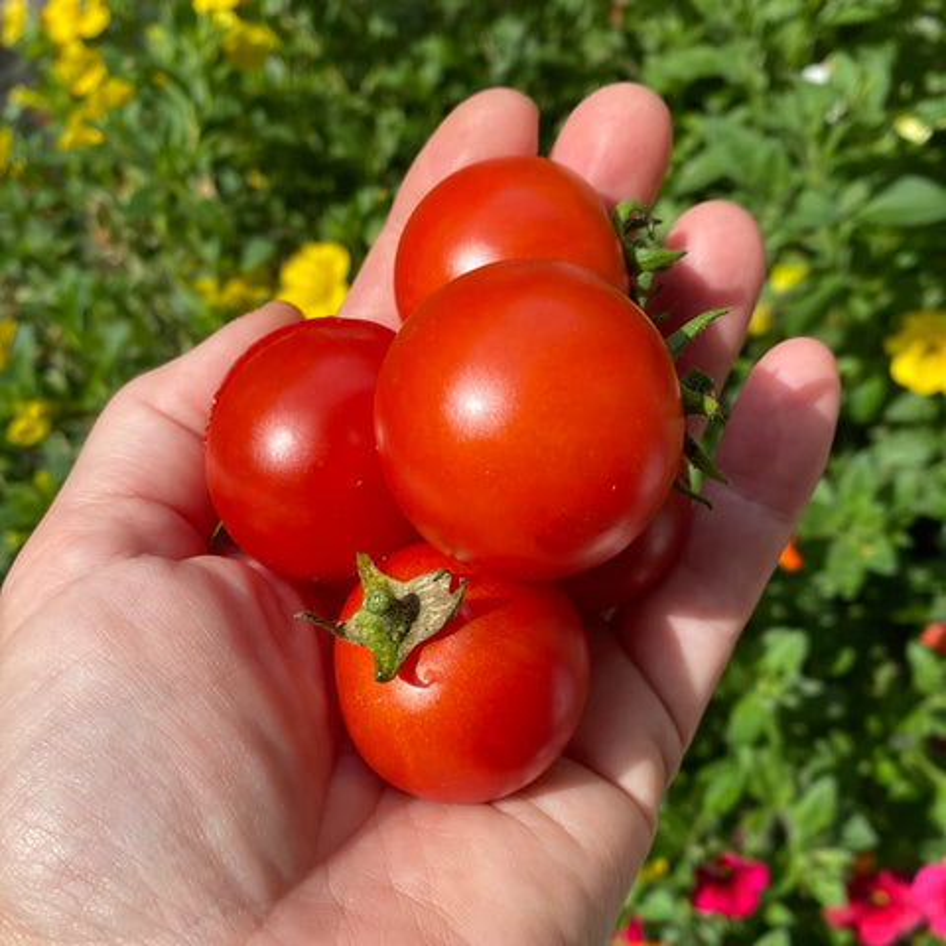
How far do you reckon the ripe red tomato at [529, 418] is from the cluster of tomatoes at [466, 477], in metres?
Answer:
They're about 0.011 m apart.
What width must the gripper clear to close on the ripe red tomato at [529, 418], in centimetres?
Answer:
3.9 cm
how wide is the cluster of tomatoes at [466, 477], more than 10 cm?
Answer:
Nope
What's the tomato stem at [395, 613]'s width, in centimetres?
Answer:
My estimate is 1.8 cm.
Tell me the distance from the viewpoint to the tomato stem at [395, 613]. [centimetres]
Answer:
Somewhere near 20.4 cm.
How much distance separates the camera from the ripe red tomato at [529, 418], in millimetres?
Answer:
That's 196 mm.
